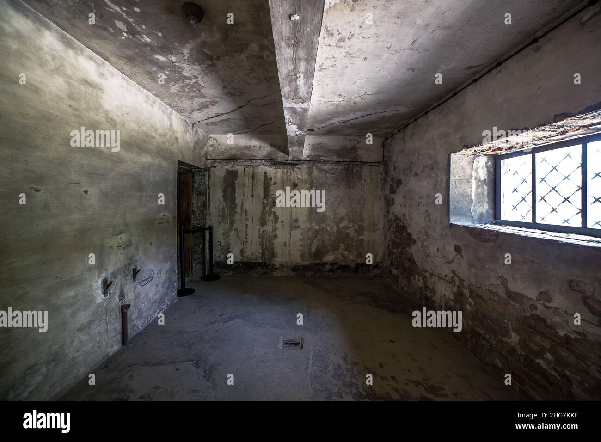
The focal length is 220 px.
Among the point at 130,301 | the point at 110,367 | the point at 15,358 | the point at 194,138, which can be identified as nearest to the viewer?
the point at 15,358

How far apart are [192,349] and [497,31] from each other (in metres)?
3.75

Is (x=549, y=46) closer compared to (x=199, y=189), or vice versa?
(x=549, y=46)

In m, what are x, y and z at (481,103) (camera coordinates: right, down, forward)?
(1.74, -1.13, 2.09)

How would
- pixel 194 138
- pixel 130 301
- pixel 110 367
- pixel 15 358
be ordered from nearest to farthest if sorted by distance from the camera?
pixel 15 358 < pixel 110 367 < pixel 130 301 < pixel 194 138

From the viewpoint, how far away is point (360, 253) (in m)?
4.50

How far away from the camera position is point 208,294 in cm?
354

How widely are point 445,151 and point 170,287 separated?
4053mm

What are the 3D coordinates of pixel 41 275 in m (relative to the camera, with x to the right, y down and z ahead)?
(-1.84, 0.39, 1.55)

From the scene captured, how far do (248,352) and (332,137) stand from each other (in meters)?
3.86

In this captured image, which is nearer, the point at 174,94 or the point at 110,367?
the point at 110,367

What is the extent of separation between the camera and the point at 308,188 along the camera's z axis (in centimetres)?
444

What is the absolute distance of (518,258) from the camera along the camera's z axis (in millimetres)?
1766

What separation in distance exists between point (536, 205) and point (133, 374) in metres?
3.85

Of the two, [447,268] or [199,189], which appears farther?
[199,189]

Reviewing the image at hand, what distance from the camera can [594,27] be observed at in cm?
131

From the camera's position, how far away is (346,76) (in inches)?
87.4

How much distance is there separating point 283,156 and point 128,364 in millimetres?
3746

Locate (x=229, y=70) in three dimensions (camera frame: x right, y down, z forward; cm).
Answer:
(-71, -151, 219)

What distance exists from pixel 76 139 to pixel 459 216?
378 cm

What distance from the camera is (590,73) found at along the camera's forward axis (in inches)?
52.0

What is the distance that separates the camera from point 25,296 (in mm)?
1451

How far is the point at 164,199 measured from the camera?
296 cm
